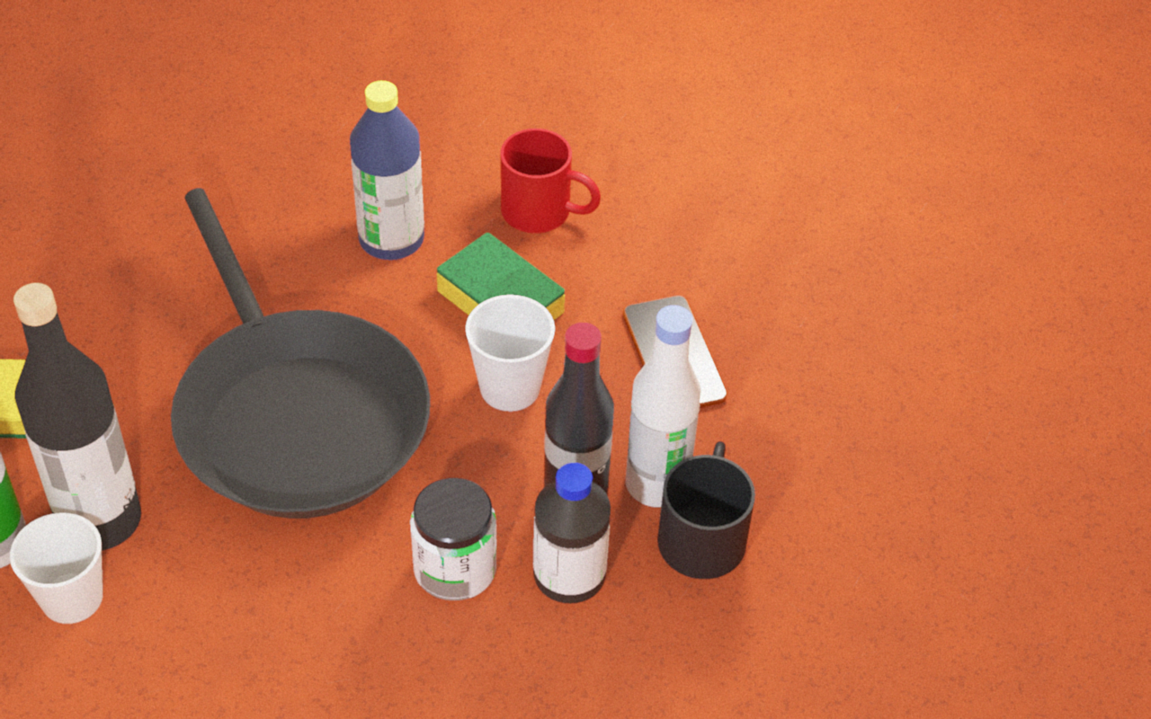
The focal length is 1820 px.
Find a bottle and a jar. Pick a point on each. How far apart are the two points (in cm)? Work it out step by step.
Bottle: at (73, 424), depth ≈ 150.2 cm
Jar: at (453, 538), depth ≈ 154.5 cm
Gap across the image ≈ 32.6 cm
Depth gap = 154.5 - 150.2 = 4.3 cm
Distance = √(gap across the image² + depth gap²) = √(32.6² + 4.3²) = 32.9 cm
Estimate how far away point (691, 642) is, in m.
1.597
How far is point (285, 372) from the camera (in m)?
1.773
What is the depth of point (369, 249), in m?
1.876
